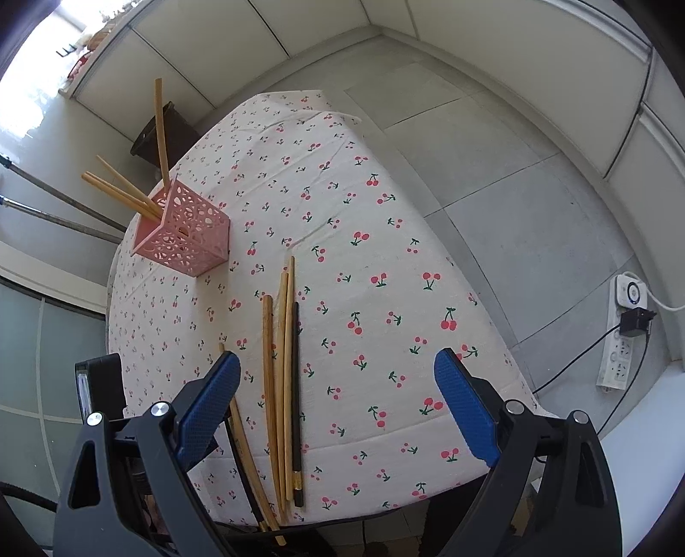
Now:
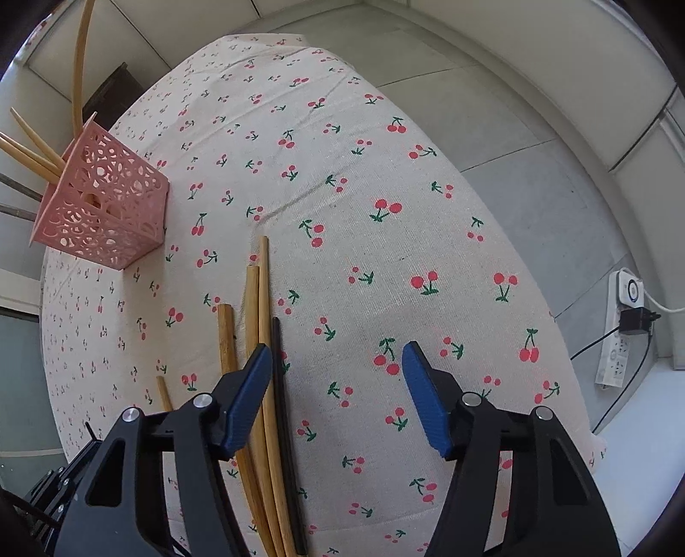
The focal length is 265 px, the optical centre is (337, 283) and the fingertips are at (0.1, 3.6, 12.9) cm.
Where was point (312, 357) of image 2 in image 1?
[314, 324]
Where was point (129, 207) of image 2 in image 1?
[205, 236]
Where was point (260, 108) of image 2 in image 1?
[289, 168]
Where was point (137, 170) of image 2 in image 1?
[208, 211]
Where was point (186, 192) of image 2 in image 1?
[242, 227]
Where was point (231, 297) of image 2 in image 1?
[271, 291]
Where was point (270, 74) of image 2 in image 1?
[295, 138]
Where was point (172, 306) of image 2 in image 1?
[234, 298]
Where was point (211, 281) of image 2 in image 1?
[260, 282]
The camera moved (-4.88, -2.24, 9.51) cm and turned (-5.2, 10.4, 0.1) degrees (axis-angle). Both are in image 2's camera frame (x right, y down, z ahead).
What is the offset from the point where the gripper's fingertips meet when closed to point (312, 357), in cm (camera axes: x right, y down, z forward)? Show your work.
Match in image 1: (314, 324)
Lens distortion: small
With the camera's turn undone = (314, 324) rotated by (5.2, -10.4, -0.1) degrees = (265, 301)
Disparity in y = 301 - 357 = -56 px
Pixels from centre = 301 - 283 = 18 px
Depth = (focal length * move down - pixels from centre * move ahead) / disparity = (265 * (-2.24) - 18 * 9.51) / (-56) = (-593.6 - 171.18) / (-56) = -764.78 / (-56) = 13.7 cm
Right of the camera ~ -1.4 cm
Down from the camera ~ 4.0 cm
From the fingertips = (right, down, depth) - fingertips = (-1.4, 4.0, 13.7) - (0.1, 3.6, 12.9) = (-1.5, 0.4, 0.8) cm
Between the fingers? maybe
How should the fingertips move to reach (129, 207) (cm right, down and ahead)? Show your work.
Match in image 1: (205, 236)
Lens distortion: too large to triangulate
Estimated depth ~ 13.8 cm
Right of the camera ~ -14.7 cm
Down from the camera ~ -5.4 cm
From the fingertips = (right, down, depth) - fingertips = (-14.7, -5.4, 13.8) - (0.1, 3.6, 12.9) = (-14.8, -9.0, 0.9) cm
Between the fingers? no
